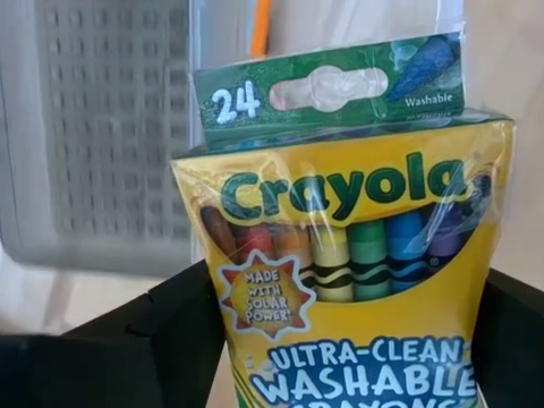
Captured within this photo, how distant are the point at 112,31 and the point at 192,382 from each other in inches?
9.50

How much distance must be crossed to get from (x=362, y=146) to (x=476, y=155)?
0.071 feet

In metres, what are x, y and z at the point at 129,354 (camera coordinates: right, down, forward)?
(-0.021, 0.022, 0.057)

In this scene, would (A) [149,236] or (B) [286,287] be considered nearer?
(B) [286,287]

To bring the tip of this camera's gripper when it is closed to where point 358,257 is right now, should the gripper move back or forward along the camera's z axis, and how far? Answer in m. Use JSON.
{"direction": "back", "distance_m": 0.034}

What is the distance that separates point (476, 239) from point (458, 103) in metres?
0.030

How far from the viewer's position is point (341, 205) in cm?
7.2

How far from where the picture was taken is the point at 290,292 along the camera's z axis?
78 millimetres

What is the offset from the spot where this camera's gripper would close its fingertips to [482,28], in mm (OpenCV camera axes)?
(83, -107, 64)

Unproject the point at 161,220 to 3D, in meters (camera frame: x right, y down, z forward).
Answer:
(-0.076, 0.012, 0.263)

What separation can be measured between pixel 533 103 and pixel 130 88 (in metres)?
0.238

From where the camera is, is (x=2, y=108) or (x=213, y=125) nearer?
(x=213, y=125)

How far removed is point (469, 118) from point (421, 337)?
4.7 cm

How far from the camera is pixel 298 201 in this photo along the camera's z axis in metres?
0.073

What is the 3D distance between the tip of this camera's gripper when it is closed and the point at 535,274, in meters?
0.139

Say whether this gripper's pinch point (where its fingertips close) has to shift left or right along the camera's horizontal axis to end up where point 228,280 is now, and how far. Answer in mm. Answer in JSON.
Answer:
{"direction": "left", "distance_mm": 31}

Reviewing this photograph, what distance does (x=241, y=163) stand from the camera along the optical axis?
0.073 m

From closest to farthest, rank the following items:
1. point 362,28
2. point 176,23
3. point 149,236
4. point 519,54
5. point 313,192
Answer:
1. point 313,192
2. point 519,54
3. point 362,28
4. point 176,23
5. point 149,236

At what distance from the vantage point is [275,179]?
7.3 centimetres

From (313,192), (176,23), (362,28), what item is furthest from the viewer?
(176,23)

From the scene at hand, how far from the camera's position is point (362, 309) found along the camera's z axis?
7.6cm

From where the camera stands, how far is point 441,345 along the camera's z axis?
0.248 ft

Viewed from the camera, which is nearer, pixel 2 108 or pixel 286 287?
pixel 286 287

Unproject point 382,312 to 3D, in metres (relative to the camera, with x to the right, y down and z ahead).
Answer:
(0.023, 0.023, 0.075)

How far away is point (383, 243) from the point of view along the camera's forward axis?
72mm

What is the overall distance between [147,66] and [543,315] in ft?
0.820

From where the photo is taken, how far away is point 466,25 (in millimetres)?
175
